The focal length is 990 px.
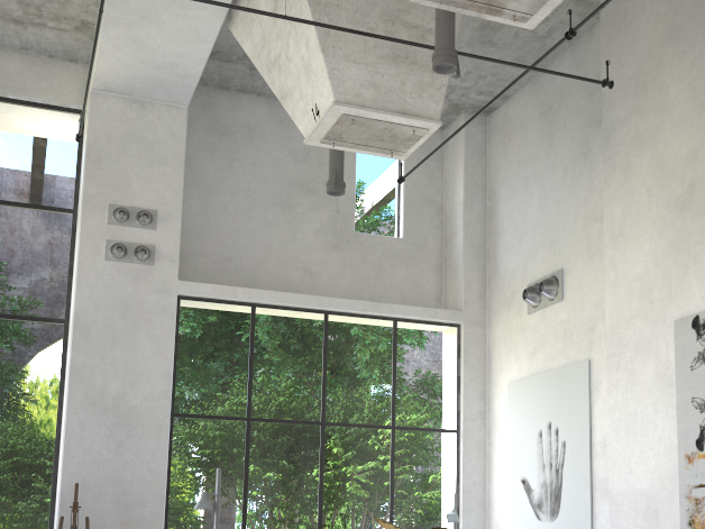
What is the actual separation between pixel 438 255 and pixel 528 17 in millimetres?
8534

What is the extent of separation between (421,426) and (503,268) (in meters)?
22.9

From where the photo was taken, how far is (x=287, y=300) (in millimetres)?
15091

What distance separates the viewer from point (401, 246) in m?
16.8

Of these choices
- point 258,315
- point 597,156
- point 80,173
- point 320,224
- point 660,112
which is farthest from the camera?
point 258,315

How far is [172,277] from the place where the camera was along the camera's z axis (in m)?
14.6

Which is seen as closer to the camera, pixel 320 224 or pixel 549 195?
pixel 549 195

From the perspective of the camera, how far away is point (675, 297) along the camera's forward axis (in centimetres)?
1061

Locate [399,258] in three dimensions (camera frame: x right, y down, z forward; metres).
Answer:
(0.79, -0.08, 16.73)

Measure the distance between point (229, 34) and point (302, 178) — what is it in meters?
2.77

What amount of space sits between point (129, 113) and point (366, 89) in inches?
226

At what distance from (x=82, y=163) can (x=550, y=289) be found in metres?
7.17

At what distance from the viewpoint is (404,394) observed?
123 feet

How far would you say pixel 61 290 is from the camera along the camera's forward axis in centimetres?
3315

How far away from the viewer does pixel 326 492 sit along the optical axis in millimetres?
30887

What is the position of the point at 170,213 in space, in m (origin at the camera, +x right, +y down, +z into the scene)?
(-2.67, -0.72, 14.85)

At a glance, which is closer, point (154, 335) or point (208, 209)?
point (154, 335)

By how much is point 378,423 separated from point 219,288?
22137 millimetres

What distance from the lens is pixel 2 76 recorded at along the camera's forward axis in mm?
15393

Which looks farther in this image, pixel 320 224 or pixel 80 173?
pixel 320 224

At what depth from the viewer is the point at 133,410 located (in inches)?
549

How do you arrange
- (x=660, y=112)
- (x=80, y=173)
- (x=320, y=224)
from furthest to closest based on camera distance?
(x=320, y=224) > (x=80, y=173) > (x=660, y=112)

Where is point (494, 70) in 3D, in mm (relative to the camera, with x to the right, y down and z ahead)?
(2193, -2965, 15424)
